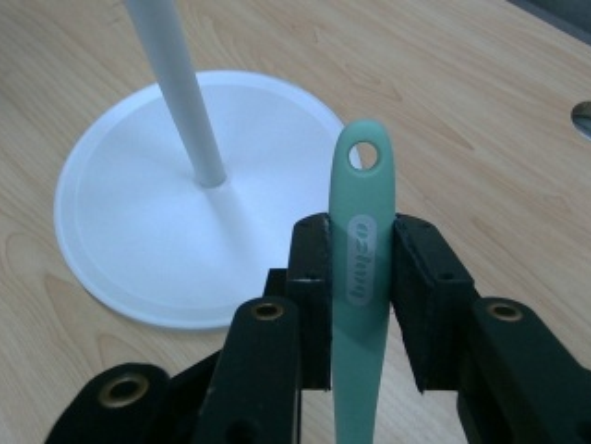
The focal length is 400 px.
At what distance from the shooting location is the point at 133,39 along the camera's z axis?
0.367 m

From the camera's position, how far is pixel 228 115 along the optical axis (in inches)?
12.12

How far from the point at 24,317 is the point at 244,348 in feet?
0.805

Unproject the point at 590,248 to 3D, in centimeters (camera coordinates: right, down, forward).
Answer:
(20.4, 1.9, 26.2)

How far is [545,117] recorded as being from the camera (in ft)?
1.041

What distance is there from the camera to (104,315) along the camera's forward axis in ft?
0.818

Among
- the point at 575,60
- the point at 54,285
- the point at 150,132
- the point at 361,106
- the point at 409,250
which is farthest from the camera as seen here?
the point at 575,60

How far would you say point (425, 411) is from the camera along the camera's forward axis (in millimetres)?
220

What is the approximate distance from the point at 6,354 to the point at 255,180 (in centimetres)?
17.6

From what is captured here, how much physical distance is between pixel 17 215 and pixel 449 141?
0.314 metres

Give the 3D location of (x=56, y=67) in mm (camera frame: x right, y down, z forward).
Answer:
(-200, -130, 352)

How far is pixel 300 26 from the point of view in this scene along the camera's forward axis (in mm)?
372

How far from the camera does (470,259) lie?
0.260 metres

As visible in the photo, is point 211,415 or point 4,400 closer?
point 211,415

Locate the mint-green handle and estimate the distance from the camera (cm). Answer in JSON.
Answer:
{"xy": [361, 250], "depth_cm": 9.9}

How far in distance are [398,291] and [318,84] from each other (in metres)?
0.277

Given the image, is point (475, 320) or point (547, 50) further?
point (547, 50)

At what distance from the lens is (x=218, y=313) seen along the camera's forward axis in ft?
0.782
